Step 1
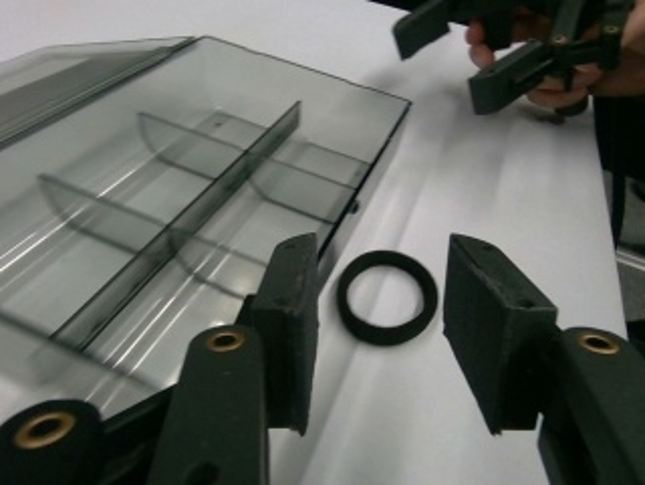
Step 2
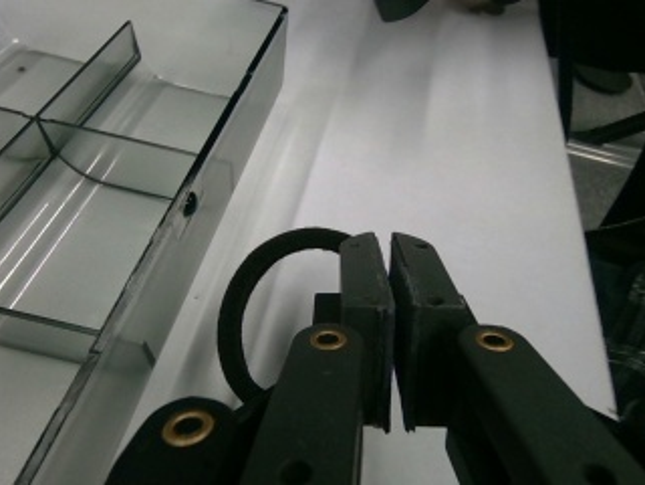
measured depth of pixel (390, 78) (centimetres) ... 21.3
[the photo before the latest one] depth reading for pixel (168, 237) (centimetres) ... 16.7
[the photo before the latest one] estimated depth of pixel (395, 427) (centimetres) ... 15.0
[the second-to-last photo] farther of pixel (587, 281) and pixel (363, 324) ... pixel (587, 281)
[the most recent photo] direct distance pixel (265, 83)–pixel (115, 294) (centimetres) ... 8.3
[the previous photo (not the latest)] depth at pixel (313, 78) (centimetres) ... 23.5
